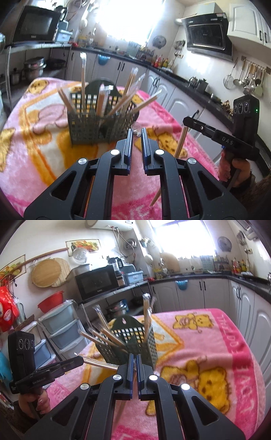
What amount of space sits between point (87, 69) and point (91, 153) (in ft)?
4.829

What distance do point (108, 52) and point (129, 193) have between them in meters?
1.648

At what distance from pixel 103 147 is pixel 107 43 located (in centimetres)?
203.4

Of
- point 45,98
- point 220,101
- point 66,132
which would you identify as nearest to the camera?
point 66,132

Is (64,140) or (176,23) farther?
(176,23)

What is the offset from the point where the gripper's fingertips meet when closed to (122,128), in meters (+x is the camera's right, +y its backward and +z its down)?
(-0.034, -0.155, 0.023)

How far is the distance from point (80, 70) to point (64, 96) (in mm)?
1513

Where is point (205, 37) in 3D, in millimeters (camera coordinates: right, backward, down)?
(945, -910, -945)

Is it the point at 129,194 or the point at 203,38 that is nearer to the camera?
the point at 129,194

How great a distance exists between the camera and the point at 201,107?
2.038 feet

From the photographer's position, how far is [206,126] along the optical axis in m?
0.148

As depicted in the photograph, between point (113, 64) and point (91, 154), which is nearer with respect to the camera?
point (91, 154)

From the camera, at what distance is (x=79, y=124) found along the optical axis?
204 millimetres

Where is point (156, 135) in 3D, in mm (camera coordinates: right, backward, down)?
(81, -393, 107)

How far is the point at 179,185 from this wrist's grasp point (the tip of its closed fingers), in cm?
9.1

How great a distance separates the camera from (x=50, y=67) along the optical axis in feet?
3.029

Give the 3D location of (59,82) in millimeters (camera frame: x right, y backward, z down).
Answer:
(-441, -476, -146)

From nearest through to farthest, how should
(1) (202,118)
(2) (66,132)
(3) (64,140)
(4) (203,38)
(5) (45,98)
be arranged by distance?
(3) (64,140) < (2) (66,132) < (5) (45,98) < (1) (202,118) < (4) (203,38)

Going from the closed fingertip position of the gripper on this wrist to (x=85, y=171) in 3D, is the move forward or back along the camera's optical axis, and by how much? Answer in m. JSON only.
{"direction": "back", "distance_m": 0.077}

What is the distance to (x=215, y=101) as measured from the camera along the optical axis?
2.714ft

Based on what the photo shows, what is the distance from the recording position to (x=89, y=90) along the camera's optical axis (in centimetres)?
24.5

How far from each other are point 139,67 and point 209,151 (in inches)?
57.25

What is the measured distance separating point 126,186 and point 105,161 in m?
0.185

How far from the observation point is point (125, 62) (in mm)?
1464

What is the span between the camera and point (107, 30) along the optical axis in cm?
154.8

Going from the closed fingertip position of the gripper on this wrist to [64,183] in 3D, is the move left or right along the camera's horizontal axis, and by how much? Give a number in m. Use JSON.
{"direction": "left", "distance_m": 0.045}

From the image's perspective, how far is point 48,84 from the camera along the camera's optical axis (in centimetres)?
41.6
